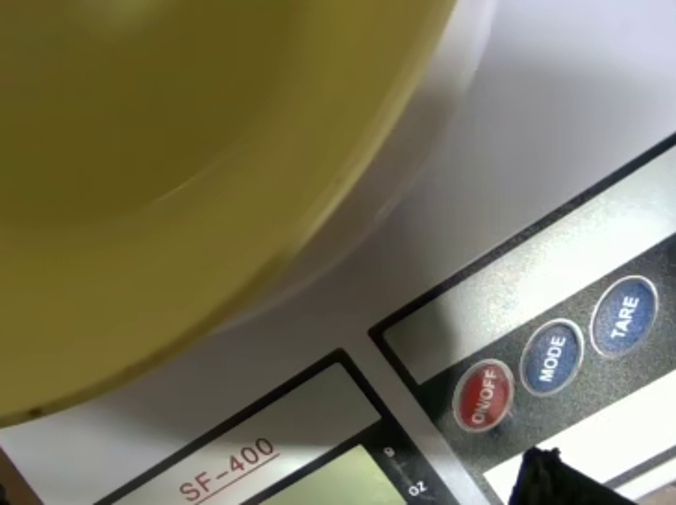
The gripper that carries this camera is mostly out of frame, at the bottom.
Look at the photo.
<question>Is the scale near (x=584, y=306) right of the gripper or left of it?</question>
<answer>Right</answer>
<question>tcp to the scale near (x=584, y=306) along the approach axis, how far
Measure in millimetres.</question>
<answer>Approximately 25 mm</answer>
